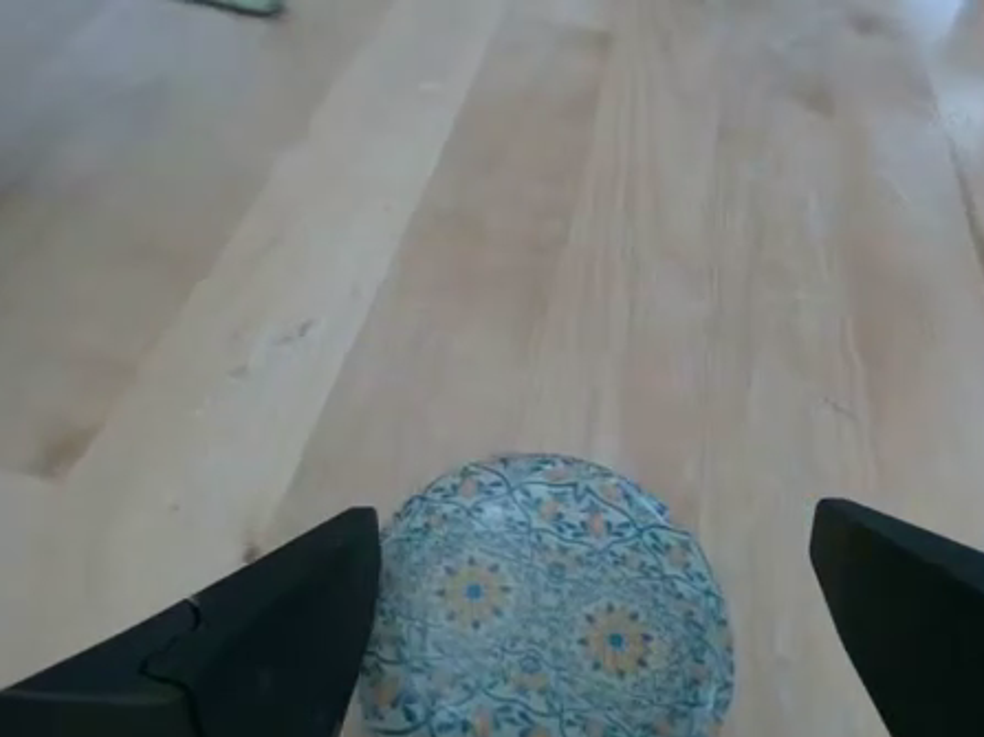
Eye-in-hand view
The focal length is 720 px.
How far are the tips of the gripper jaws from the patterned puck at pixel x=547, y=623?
approximately 0.7 inches
